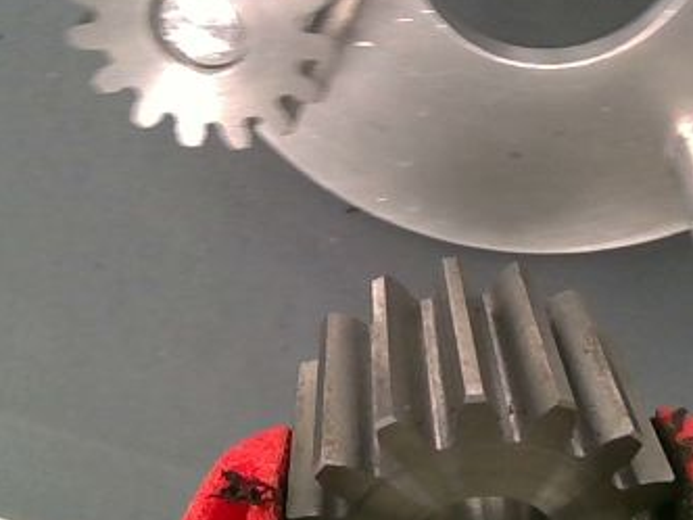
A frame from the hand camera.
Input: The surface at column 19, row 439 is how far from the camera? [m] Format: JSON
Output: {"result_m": 0.254}
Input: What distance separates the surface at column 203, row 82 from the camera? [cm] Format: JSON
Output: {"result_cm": 12.3}
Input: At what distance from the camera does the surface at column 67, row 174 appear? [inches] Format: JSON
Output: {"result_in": 7.3}
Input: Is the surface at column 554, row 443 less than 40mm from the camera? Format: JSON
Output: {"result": false}
